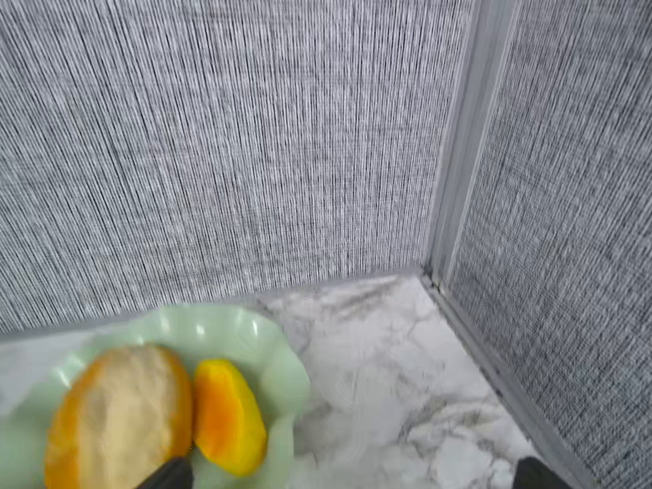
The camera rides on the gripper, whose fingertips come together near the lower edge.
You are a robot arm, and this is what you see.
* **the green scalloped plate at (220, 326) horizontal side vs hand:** Left.
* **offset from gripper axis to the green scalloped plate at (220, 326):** Left 13.9 centimetres and down 9.3 centimetres.
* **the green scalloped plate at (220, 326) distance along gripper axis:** 22.4 centimetres.
